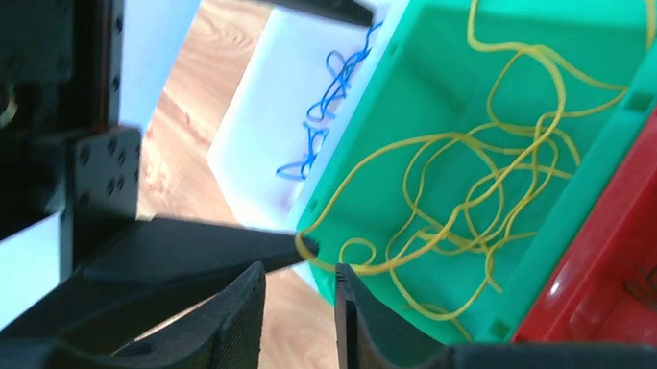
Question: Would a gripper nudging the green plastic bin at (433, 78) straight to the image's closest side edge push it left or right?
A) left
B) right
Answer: B

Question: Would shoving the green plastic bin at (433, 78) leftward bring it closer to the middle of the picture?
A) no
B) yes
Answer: B

